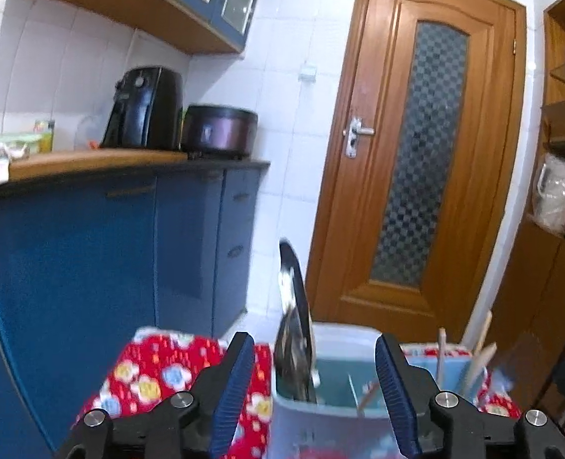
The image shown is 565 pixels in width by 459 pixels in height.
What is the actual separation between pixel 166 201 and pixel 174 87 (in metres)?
0.42

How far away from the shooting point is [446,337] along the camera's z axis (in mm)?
1358

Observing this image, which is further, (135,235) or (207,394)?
(135,235)

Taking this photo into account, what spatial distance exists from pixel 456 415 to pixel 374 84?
140.7cm

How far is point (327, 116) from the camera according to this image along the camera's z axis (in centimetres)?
133.4

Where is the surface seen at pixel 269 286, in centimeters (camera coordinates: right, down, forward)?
(-6.6, 29.0, 157.4)

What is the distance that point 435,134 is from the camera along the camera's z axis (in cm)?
121.6

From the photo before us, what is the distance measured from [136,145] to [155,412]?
0.93 meters

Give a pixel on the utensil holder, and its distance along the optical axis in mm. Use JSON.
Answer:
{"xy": [339, 448], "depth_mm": 180}

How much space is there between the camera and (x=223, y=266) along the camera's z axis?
48.76 inches

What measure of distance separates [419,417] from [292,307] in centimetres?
16.5

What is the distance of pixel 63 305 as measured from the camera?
1.514 ft

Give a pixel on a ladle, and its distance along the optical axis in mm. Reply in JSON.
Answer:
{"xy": [294, 318], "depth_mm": 224}

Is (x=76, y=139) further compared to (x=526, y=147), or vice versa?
(x=526, y=147)

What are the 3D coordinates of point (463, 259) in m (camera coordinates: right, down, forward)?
(0.848, 0.127, 1.276)

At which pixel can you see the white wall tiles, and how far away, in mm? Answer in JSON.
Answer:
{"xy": [284, 41], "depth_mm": 1308}

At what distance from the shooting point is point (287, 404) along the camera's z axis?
0.18 metres

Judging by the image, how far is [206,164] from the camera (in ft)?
2.91

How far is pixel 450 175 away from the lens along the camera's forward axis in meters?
1.23

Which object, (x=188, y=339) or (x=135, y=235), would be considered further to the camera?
(x=135, y=235)
